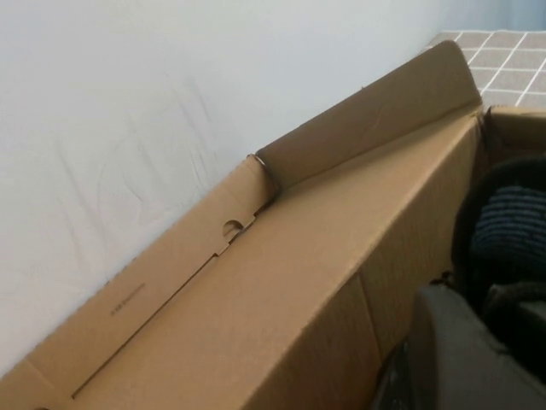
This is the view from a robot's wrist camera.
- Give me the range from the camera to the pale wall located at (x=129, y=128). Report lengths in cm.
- About 34.5 centimetres.
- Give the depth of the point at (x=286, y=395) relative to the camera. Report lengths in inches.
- It's roughly 7.1 inches from the lens.
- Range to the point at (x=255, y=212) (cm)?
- I'd estimate 39.2 centimetres.
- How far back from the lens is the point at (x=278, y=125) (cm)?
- Its depth is about 47.0 centimetres.
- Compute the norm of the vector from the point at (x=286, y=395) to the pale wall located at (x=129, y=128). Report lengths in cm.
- Best guess: 22.7 centimetres.
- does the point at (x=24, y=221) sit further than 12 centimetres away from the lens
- yes
